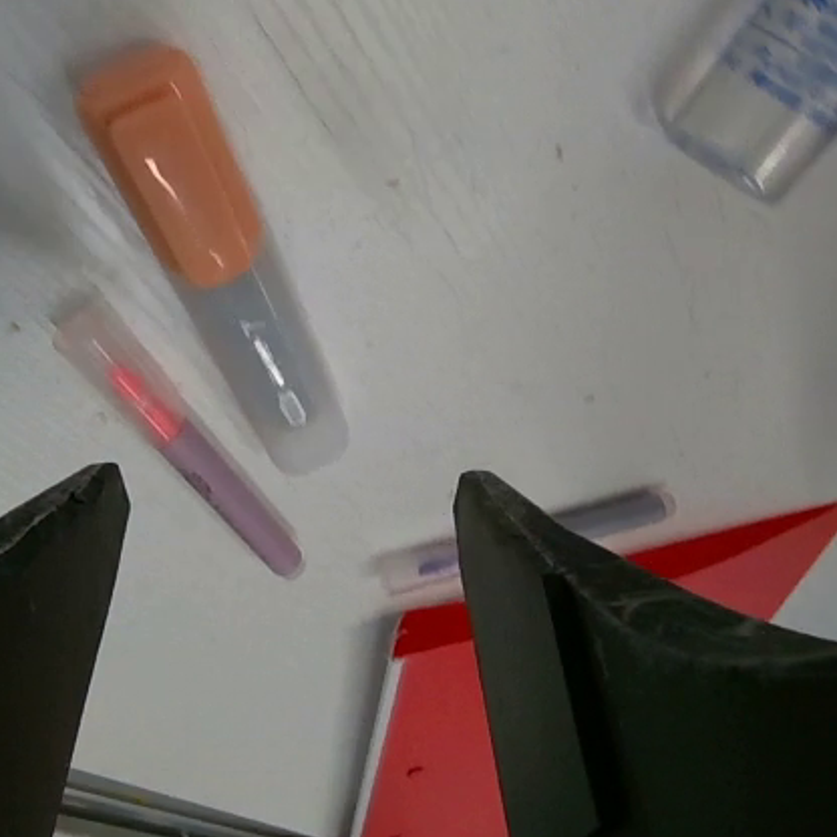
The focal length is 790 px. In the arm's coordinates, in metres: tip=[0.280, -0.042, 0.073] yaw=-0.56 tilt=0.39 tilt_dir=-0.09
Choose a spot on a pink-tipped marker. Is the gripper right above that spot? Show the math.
Pink-tipped marker: at (95, 339)
Going straight down, the gripper lands at: (213, 315)
Gap right in the image ≈ -0.029 m
Gap up in the image ≈ -0.001 m
Image right, in the arm's axes = (cos(yaw), sin(yaw)) = (cos(-0.56), sin(-0.56)) = (0.847, -0.531)
Image up, in the arm's axes = (-sin(yaw), cos(yaw)) = (0.531, 0.847)
Move = gap right × image right + gap up × image up = -0.029 × (0.847, -0.531) + (-0.001) × (0.531, 0.847) = (-0.025, 0.015) m
New position = tip + move = (0.280, -0.042) + (-0.025, 0.015) = (0.255, -0.027) m
Length of the move = √((-0.025)² + 0.015²) = 0.029 m
Lined up (within 0.02 m)? 0.029 ≥ 0.02, so no
